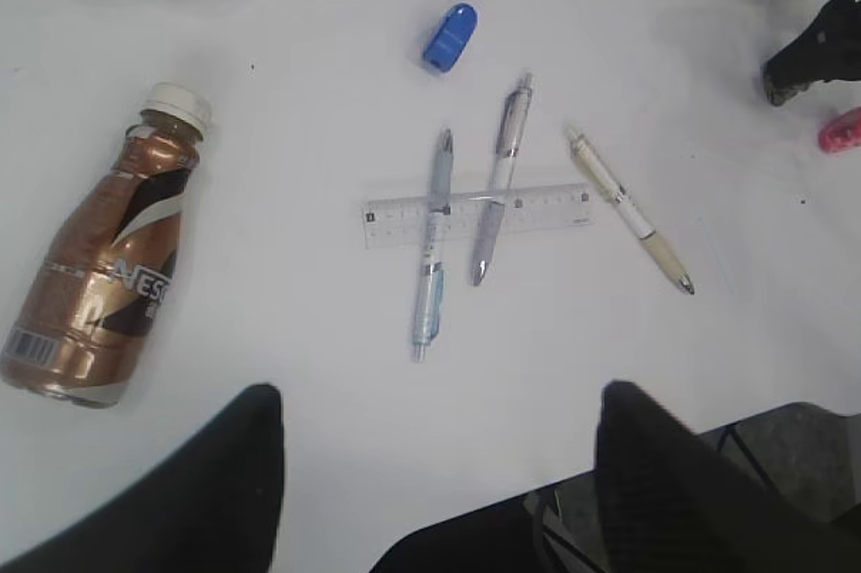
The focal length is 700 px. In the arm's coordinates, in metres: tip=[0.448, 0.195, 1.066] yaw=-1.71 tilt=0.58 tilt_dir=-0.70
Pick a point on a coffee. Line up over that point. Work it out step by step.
Coffee: pixel (109, 272)
Where the gripper would land: (262, 358)
Offset right in the picture ≈ -0.077 m
Offset up in the picture ≈ 0.042 m
Picture right, in the arm's axes = (cos(yaw), sin(yaw)) = (cos(-1.71), sin(-1.71)) = (-0.139, -0.990)
Picture up, in the arm's axes = (-sin(yaw), cos(yaw)) = (0.990, -0.139)
Move = offset right × picture right + offset up × picture up = -0.077 × (-0.139, -0.990) + 0.042 × (0.990, -0.139) = (0.052, 0.070) m
Goal = tip + move = (0.448, 0.195) + (0.052, 0.070) = (0.500, 0.265) m
Distance to move = √(0.052² + 0.070²) = 0.087 m
Lined up to begin with (within 0.02 m)? 0.087 ≥ 0.02, so no
